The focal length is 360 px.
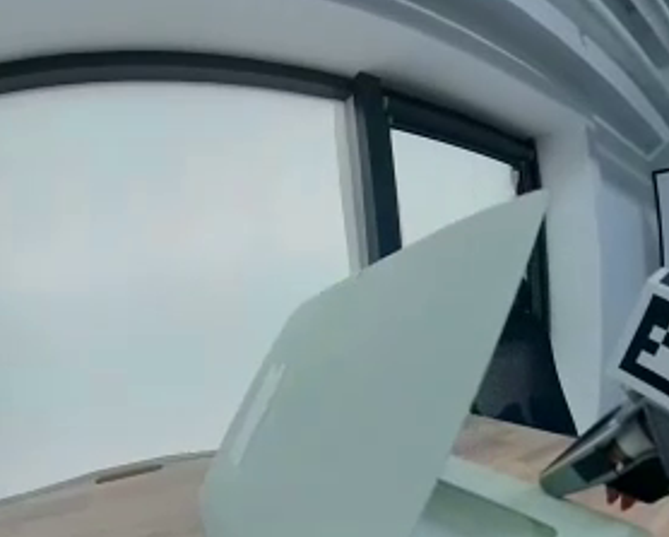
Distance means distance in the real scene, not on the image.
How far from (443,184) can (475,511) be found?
1296 millimetres

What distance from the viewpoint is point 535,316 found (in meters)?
1.13

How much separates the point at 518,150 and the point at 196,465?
173.2 cm

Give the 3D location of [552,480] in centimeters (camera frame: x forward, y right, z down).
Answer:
(23.3, 18.2, 15.7)

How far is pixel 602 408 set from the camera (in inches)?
50.11

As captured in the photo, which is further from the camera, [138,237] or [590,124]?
[590,124]

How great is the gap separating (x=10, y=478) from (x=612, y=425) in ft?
3.89

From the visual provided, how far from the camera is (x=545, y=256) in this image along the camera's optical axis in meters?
1.56

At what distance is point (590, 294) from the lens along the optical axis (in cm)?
137.4

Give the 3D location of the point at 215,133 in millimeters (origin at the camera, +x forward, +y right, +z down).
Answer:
(1077, -333, -403)

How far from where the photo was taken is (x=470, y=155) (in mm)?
1500

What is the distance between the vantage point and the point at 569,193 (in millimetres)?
1500

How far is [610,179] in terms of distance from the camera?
1.53 meters

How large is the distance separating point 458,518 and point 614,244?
1.69m

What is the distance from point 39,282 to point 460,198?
4.567 feet

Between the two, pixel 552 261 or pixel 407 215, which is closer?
pixel 407 215

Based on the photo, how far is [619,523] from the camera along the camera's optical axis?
0.593ft

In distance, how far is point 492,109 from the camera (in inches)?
57.03

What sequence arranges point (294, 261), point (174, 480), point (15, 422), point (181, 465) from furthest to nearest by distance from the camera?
point (294, 261) → point (15, 422) → point (181, 465) → point (174, 480)

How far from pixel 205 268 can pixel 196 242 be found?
0.08 m

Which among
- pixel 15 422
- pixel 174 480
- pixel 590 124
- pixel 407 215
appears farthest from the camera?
pixel 590 124

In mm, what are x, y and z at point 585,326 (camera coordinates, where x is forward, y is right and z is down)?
(1370, 1056, 170)

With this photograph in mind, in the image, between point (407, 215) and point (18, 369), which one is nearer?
point (18, 369)
